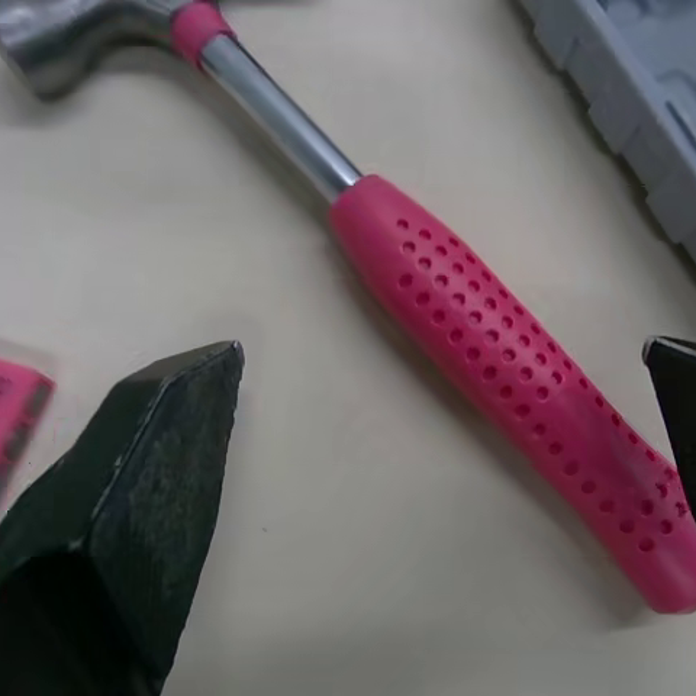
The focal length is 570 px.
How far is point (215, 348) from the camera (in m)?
0.091
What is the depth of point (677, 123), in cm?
12.2
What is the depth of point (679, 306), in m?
0.132
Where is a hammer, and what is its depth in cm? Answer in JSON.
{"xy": [416, 267], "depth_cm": 11.0}
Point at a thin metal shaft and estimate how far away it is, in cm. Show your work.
Location: (226, 61)
Endpoints: (208, 43), (346, 188)
Span in the image = sqrt((346 - 208)^2 + (188 - 43)^2) = 200 px
Physical span ≈ 4.4 cm
Distance from the camera = focal length * physical span / span in the image = 570 * 4.4 / 200 = 12.5 cm
